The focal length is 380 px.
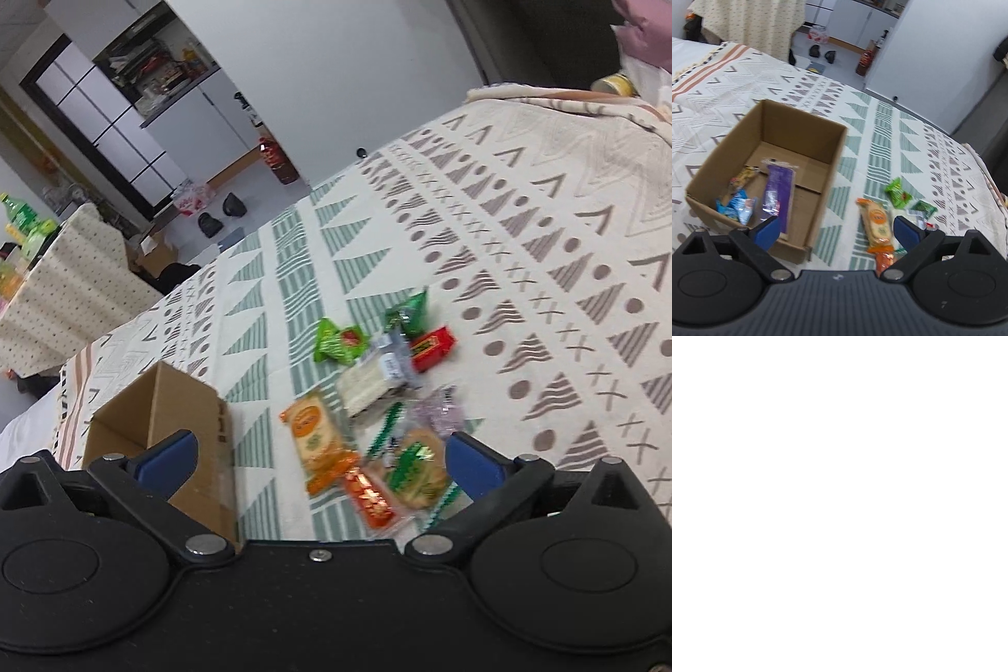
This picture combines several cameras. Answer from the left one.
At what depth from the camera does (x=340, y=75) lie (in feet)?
4.05

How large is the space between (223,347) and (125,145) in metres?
3.04

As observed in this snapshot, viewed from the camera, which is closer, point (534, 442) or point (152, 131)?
point (534, 442)

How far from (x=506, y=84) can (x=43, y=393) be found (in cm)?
174.7

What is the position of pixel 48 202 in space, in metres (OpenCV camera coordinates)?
(-2.161, -1.026, 2.192)

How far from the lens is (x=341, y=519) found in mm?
264

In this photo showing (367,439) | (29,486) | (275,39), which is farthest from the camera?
(275,39)

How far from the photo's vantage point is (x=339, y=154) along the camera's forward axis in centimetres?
147.5

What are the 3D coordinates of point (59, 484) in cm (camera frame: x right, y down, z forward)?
(-5.9, 3.2, 6.3)

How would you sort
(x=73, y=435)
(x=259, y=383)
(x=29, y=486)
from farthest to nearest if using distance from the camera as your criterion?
(x=73, y=435), (x=259, y=383), (x=29, y=486)

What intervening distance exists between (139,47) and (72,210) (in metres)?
1.37

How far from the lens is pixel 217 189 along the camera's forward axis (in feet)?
8.22

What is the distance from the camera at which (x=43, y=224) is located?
805 mm

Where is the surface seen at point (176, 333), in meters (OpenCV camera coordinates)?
(-0.270, -0.004, 0.612)

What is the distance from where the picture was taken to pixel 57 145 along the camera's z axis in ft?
7.62

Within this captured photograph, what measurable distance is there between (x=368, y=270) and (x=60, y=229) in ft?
2.92

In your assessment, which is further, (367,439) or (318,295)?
(318,295)

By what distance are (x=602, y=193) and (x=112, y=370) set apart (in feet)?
2.70

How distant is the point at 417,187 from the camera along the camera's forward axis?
475 mm

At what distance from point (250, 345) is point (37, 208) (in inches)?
67.23

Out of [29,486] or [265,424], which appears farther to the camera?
[265,424]

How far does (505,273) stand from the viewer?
1.066ft

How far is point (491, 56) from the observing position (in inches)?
19.67
